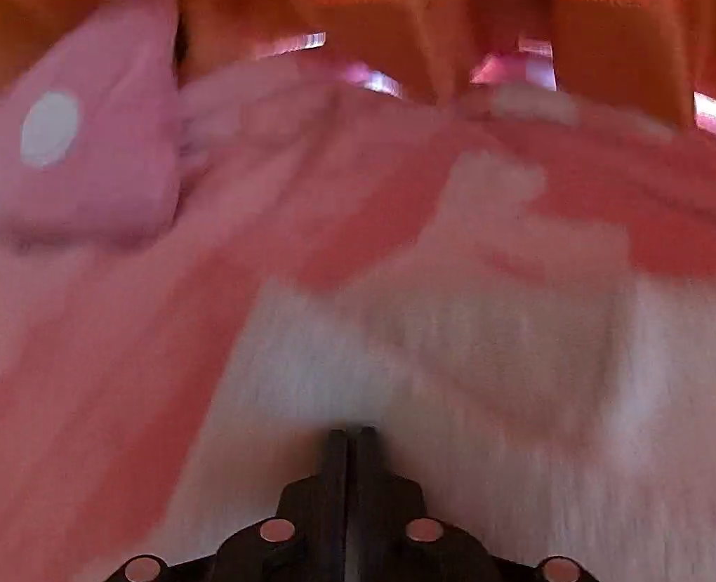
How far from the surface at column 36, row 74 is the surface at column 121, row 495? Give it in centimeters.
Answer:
24
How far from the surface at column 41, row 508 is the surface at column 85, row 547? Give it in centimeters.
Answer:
3
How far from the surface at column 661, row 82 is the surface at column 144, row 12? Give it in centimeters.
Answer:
26
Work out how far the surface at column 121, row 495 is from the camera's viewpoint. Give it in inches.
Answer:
4
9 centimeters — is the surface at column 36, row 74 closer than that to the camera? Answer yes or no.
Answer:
no
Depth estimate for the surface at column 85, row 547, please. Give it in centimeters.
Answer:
9
